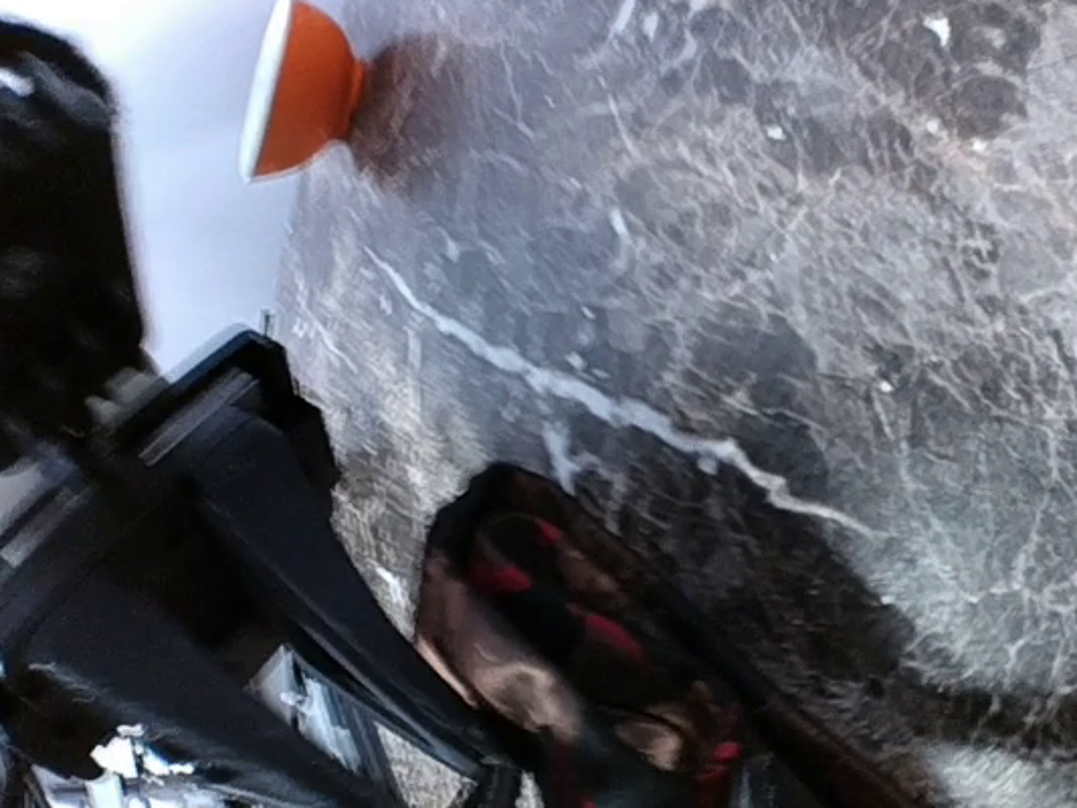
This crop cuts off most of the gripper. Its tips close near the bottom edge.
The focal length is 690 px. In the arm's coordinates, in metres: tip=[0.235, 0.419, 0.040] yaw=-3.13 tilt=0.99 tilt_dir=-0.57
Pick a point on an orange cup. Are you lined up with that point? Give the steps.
Orange cup: at (306, 93)
Spot straight below the gripper: (628, 790)
Error right in the image ≈ -0.274 m
Error up in the image ≈ 0.246 m
Image right, in the arm's axes = (cos(yaw), sin(yaw)) = (cos(-3.13), sin(-3.13)) = (-1.000, -0.012)
Image up, in the arm's axes = (-sin(yaw), cos(yaw)) = (0.012, -1.000)
Move = error right × image right + error up × image up = -0.274 × (-1.000, -0.012) + 0.246 × (0.012, -1.000) = (0.277, -0.243) m
New position = tip + move = (0.235, 0.419) + (0.277, -0.243) = (0.512, 0.176) m
Distance to move = √(0.277² + (-0.243)²) = 0.368 m
Lined up (within 0.02 m)? 0.368 ≥ 0.02, so no
